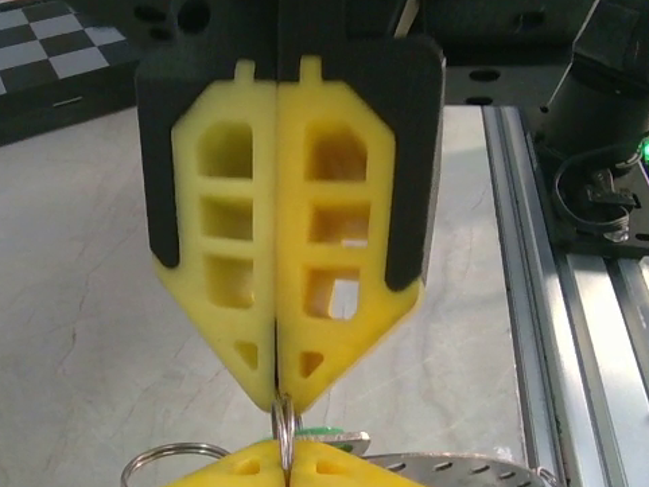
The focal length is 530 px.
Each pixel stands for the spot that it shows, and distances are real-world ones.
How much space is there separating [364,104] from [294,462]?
5.6 cm

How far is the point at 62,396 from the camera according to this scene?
25.1 centimetres

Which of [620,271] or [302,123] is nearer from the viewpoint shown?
[302,123]

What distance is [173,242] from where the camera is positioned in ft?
0.315

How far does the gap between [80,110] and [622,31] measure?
1.237 ft

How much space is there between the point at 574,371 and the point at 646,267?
0.099 metres

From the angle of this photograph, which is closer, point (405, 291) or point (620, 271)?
point (405, 291)

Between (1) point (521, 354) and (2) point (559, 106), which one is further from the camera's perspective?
(2) point (559, 106)

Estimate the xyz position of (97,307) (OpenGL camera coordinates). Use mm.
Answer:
(-130, -37, -292)

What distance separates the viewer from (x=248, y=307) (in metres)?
0.097

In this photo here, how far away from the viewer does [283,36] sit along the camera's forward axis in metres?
0.083

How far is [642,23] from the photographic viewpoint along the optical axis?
0.294m

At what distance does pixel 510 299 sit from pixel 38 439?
0.260 meters

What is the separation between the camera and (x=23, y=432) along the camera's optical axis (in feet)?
0.776

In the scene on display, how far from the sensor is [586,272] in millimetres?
324

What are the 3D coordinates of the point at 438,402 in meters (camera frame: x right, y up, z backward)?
(0.055, -0.078, -0.258)

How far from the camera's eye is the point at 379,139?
3.29 inches
